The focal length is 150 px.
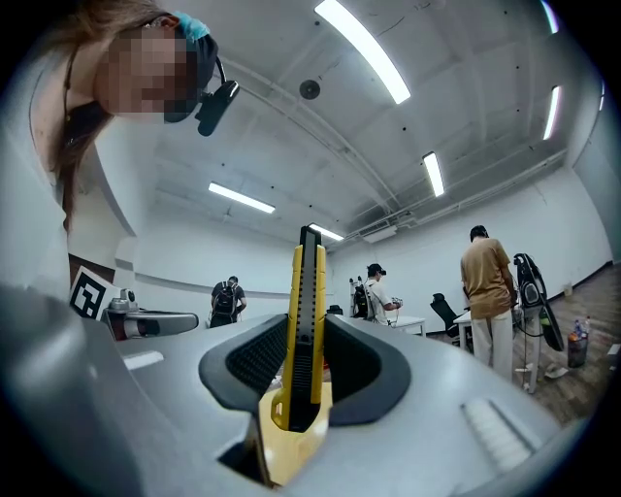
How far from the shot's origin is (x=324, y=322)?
0.102 m

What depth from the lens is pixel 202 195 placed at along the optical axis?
251.4cm

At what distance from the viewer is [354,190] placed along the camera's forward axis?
2890 millimetres

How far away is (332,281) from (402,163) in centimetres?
374.4

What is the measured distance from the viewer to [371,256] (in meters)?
3.855

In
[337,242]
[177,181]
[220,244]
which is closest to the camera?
[177,181]

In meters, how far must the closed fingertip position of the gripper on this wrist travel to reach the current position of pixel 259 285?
3.478

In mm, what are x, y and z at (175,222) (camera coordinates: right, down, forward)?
(-2709, -430, 2366)

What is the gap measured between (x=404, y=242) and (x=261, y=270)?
11.664 ft

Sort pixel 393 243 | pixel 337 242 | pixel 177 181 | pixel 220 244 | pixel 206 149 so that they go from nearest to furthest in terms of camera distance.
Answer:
1. pixel 206 149
2. pixel 177 181
3. pixel 220 244
4. pixel 393 243
5. pixel 337 242

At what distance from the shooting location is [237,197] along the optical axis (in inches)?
81.73

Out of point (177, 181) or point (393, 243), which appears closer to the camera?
point (177, 181)

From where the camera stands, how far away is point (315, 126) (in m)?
1.746

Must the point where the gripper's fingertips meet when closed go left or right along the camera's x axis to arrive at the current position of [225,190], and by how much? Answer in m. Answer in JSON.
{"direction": "left", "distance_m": 1.206}

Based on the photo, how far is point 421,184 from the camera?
268.7 centimetres

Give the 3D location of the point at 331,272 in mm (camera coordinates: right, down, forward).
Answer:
(767, 939, 4755)

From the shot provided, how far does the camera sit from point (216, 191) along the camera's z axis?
6.251ft

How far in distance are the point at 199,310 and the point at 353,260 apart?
4.058 meters

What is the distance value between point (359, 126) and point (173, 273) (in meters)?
4.040

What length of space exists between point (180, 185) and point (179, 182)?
0.095m

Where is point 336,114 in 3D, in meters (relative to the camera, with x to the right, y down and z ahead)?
(0.385, -1.780, 1.601)

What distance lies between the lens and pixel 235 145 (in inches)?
71.74

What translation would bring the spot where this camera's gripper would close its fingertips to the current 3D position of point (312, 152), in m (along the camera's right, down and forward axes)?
(0.083, -1.498, 2.002)

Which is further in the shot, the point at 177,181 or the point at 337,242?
the point at 337,242

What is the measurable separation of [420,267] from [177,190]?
5.438 metres

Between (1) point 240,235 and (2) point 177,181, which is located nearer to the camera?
(2) point 177,181

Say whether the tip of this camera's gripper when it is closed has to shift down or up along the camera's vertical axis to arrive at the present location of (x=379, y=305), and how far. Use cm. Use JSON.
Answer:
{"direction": "down", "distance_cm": 62.9}
